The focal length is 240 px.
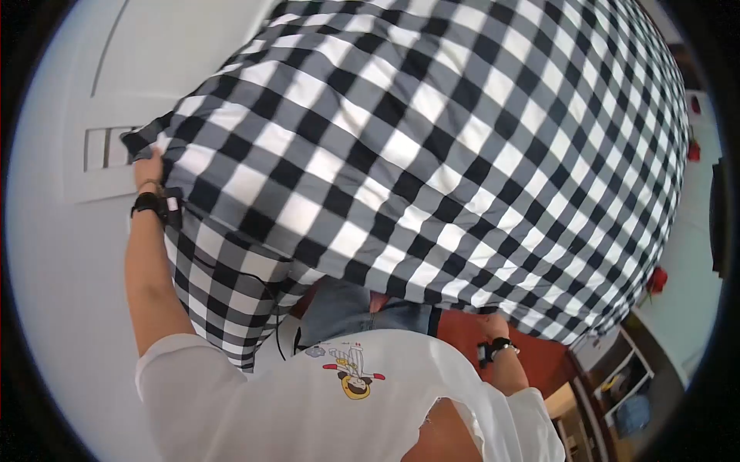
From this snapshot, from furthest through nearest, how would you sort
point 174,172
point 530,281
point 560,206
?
point 530,281 → point 560,206 → point 174,172

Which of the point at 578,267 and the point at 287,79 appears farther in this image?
the point at 578,267

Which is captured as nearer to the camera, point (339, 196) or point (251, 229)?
point (251, 229)

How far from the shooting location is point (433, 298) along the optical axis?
0.600 m

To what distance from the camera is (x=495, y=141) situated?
0.424 m

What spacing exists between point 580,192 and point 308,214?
0.706 m

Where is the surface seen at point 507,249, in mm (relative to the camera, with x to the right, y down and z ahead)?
(375, 82, 556)

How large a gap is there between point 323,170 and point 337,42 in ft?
0.896

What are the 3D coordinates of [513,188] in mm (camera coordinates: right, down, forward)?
(347, -71, 486)

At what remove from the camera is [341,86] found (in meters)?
0.397

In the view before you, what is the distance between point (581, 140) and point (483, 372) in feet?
2.102

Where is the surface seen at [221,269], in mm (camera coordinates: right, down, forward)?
(-310, 107, 424)

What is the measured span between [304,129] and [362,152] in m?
0.121

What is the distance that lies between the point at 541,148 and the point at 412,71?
0.339m

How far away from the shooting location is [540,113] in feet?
1.255

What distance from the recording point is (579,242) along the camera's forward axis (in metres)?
0.497

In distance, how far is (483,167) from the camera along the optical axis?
1.503 ft

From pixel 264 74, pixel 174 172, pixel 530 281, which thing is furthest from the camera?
pixel 530 281

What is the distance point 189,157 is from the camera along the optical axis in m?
0.323

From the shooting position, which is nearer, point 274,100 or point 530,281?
point 274,100

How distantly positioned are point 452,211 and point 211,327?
0.694 meters

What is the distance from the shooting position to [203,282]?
17.03 inches

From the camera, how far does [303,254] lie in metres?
0.443
